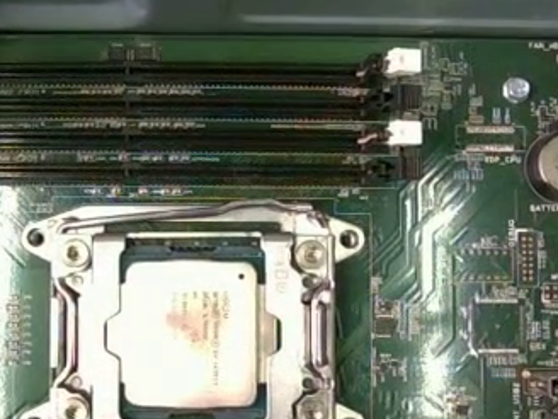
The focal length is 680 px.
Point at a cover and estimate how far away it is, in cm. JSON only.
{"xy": [312, 336], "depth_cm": 19.6}
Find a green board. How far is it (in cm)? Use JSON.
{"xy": [461, 387], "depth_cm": 20.2}
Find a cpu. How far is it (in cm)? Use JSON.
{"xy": [189, 336], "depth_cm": 19.4}
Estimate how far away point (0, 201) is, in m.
0.20
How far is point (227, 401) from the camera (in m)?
0.19
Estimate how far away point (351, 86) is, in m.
0.20
